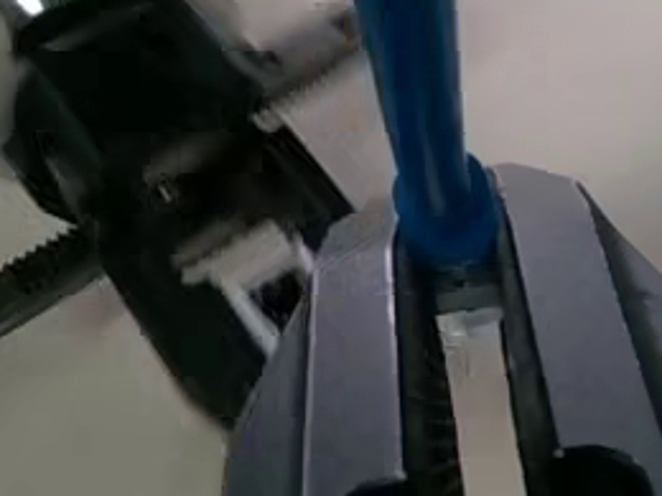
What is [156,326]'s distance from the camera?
192 mm

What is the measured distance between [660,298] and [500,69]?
0.212 metres

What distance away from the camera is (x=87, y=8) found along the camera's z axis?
0.551 ft

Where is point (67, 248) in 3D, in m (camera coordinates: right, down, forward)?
(-0.054, 0.000, 0.211)

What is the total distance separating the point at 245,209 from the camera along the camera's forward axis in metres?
0.203

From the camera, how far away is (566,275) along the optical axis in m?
0.076

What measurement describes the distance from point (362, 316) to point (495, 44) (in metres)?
0.222

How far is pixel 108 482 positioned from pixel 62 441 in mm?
16

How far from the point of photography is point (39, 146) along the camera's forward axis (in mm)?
193

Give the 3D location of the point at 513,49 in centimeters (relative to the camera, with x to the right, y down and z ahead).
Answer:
(5.2, -5.7, 28.2)

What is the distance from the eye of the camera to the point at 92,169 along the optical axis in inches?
7.29

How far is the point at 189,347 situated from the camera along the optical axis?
0.189 m

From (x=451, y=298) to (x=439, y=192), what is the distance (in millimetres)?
14

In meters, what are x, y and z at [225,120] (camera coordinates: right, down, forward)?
(-0.020, -0.025, 0.196)

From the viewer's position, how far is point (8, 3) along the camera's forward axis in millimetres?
155

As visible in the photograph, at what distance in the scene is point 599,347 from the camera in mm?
70
